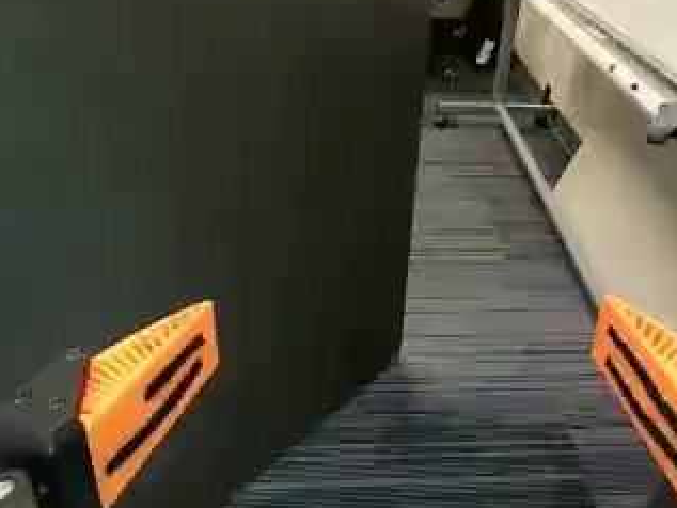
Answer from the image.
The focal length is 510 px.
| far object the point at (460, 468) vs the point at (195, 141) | The point at (460, 468). |
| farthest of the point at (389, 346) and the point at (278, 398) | The point at (389, 346). |
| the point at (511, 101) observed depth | 2469 mm. |
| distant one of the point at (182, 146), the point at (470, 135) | The point at (470, 135). |
